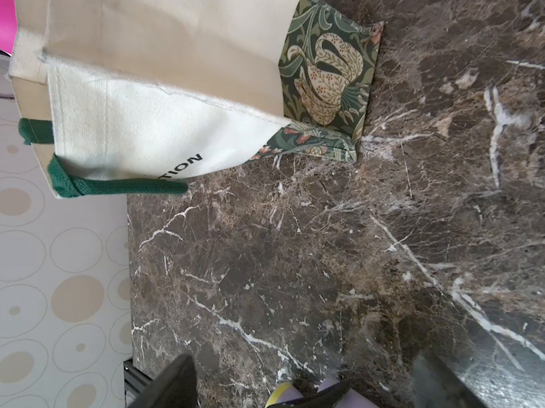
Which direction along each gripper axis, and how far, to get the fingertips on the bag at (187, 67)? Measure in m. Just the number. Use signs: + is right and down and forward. -0.078, -0.082, +0.139
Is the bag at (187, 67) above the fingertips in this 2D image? yes
